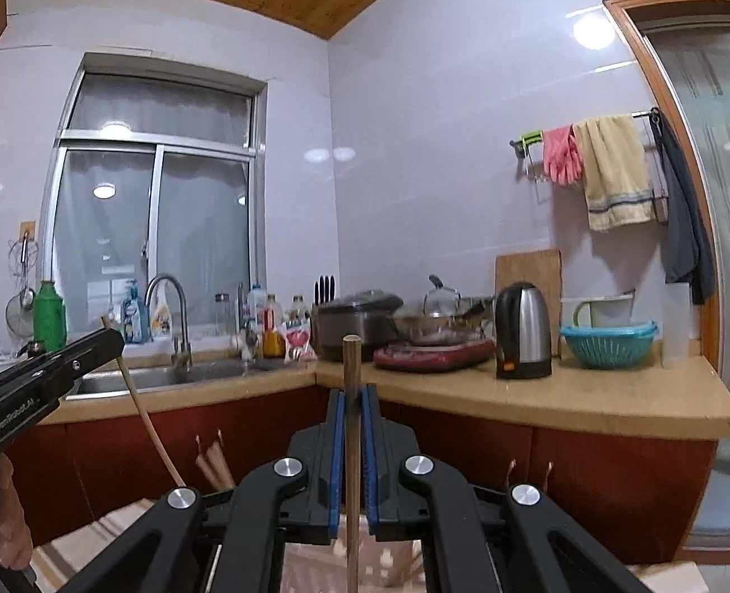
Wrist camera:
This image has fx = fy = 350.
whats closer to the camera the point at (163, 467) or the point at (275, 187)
point at (163, 467)
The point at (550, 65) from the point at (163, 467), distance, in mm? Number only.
1855
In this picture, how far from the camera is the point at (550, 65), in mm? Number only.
953
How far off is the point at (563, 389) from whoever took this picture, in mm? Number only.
619
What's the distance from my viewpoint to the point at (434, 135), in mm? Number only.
1405
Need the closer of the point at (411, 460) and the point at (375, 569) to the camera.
point at (411, 460)
